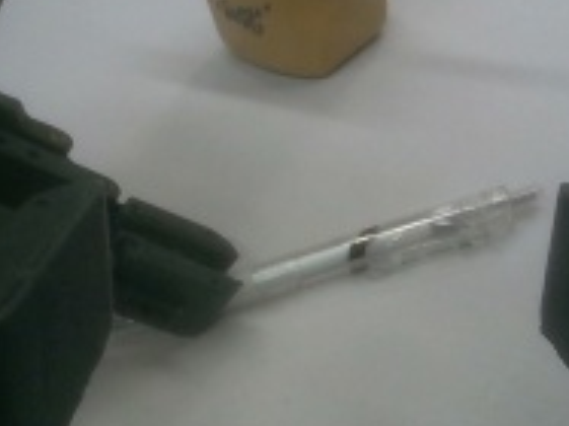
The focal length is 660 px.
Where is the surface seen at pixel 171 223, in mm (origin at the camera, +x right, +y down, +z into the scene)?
(-35, 3, 206)

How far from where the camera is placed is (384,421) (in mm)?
180

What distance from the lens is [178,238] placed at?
206 millimetres

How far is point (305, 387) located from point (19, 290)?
13.5cm

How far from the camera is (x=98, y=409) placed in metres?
0.202

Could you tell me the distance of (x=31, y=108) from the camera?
1.113 feet

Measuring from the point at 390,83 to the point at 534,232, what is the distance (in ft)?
0.333

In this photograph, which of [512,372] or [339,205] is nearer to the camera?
[512,372]

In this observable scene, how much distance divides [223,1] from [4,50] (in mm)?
177

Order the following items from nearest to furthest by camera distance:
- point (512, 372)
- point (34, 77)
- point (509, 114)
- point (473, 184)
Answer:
point (512, 372) < point (473, 184) < point (509, 114) < point (34, 77)

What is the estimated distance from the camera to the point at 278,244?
0.234 m

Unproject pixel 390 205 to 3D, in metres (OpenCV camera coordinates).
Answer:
(0.037, -0.003, 0.236)

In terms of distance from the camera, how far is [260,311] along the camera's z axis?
0.705ft

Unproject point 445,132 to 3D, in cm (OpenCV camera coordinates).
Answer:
(6.2, -3.1, 25.6)

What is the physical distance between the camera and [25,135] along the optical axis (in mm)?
199

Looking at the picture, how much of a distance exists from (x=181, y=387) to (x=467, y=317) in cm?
8.7

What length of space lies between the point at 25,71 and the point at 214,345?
0.239 meters

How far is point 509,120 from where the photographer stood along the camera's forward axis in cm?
25.4

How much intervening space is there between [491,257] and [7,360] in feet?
0.564

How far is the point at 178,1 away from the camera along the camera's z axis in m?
0.393

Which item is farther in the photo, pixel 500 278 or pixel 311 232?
pixel 311 232

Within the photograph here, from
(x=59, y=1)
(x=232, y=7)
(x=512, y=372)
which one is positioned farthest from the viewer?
(x=59, y=1)

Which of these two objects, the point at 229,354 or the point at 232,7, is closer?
the point at 229,354
